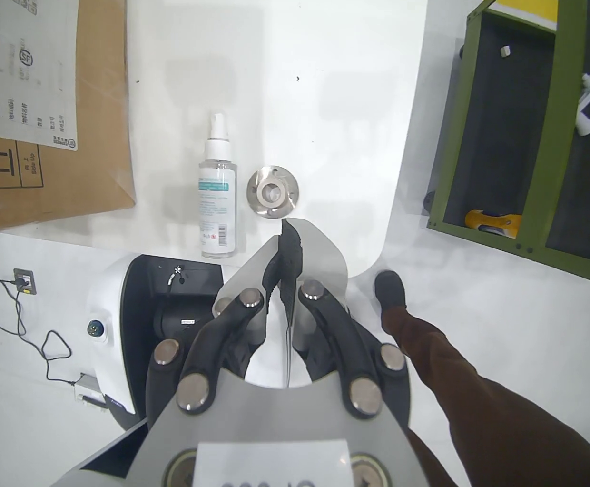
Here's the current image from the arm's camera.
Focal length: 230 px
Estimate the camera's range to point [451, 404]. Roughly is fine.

Approximately 49 cm.

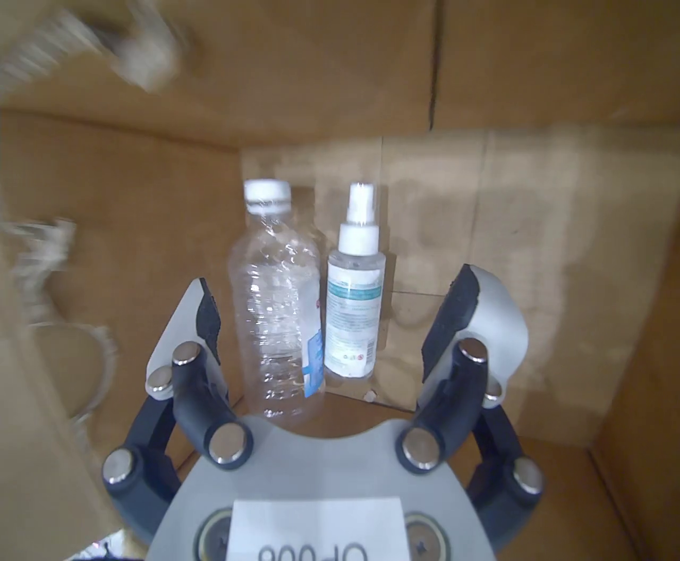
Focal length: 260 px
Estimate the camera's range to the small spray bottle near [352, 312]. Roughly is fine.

Approximately 17 cm.

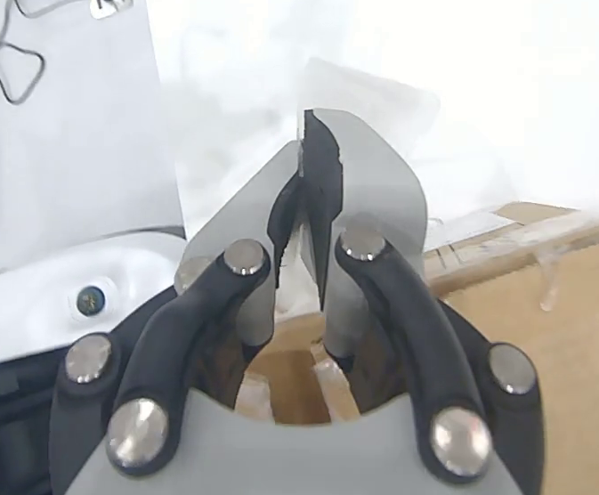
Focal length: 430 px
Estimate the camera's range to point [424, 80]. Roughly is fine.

Approximately 29 cm.

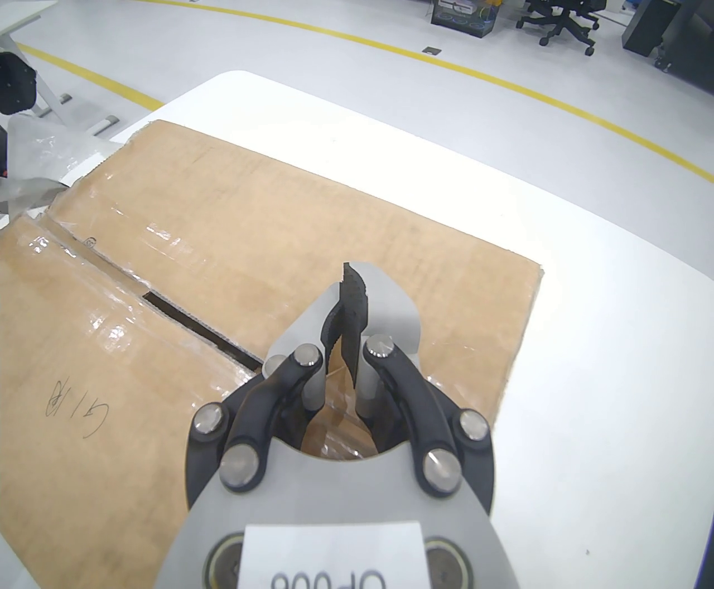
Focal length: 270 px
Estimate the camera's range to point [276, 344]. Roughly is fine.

Approximately 9 cm.

